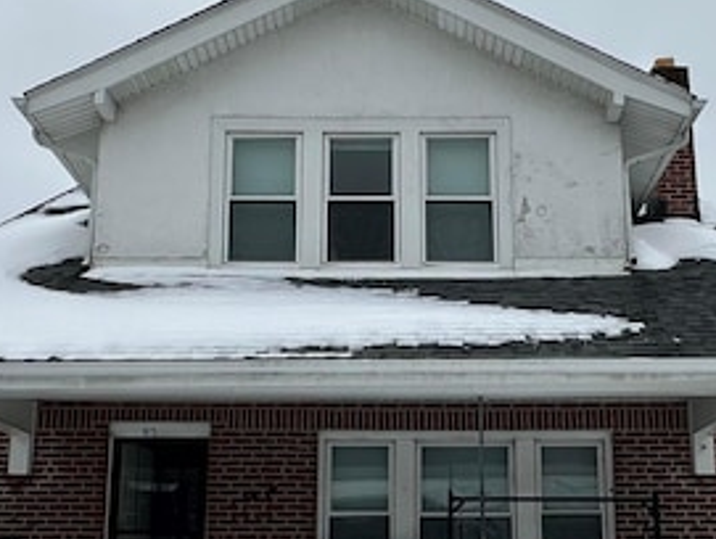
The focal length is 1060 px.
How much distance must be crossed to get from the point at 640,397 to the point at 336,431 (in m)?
2.91

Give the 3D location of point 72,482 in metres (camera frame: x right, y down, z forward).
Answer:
(-2.76, 2.06, 10.27)

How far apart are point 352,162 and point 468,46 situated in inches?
61.7

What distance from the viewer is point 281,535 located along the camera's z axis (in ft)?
32.8

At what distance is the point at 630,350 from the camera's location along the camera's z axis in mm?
7672

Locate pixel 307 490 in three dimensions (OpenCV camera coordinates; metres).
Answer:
(-0.48, 2.12, 10.09)

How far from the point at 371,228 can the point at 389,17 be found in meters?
2.08

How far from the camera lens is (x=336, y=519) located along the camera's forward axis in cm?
1014

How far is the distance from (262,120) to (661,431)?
4.84 m

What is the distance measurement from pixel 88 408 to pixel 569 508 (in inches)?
188

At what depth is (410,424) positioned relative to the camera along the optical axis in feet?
33.3

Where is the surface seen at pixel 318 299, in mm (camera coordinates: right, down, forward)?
(-329, 262, 8983)

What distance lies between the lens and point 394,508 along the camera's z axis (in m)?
10.1

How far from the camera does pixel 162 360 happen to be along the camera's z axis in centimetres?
758

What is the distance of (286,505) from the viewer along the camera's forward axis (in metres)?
10.1

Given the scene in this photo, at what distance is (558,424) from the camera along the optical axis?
33.1 ft

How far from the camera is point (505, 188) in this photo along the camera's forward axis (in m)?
9.93

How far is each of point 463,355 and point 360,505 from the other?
10.3 feet
